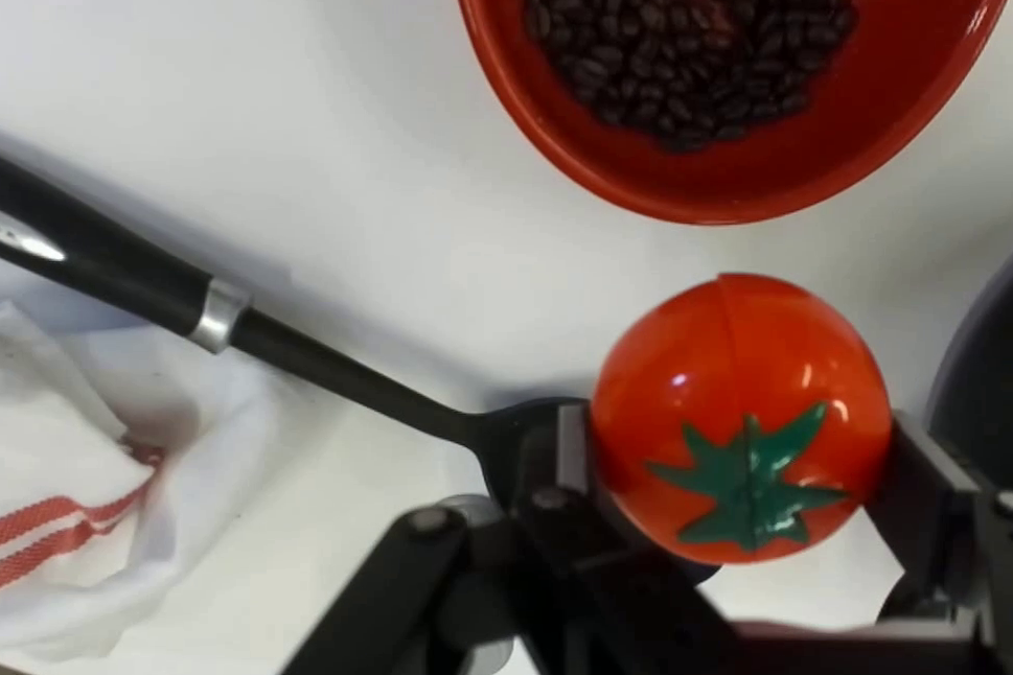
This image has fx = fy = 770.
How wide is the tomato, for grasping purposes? approx. 2.3 in
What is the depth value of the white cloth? approx. 10.1 in
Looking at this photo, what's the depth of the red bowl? approx. 9.8 in
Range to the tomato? approx. 5.6 in
